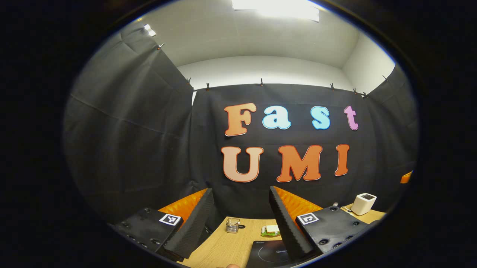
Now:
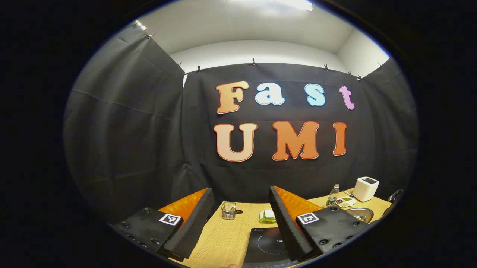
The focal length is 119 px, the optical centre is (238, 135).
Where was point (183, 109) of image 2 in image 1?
[192, 127]
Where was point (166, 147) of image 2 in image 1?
[174, 165]
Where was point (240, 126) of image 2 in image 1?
[247, 150]
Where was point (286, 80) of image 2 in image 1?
[293, 103]
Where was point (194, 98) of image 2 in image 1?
[203, 118]
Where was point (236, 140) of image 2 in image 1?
[242, 162]
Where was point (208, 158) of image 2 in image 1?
[214, 177]
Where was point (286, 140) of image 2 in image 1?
[290, 164]
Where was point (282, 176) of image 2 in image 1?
hidden
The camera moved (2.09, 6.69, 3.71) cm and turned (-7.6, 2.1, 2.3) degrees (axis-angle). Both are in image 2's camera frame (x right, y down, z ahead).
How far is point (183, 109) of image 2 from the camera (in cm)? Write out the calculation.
Match in image 1: (192, 127)
Lens distortion: too large to triangulate
Estimated depth ≈ 92.1 cm
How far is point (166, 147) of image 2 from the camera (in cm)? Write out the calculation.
Match in image 1: (174, 165)
Lens distortion: too large to triangulate
Estimated depth ≈ 69.3 cm
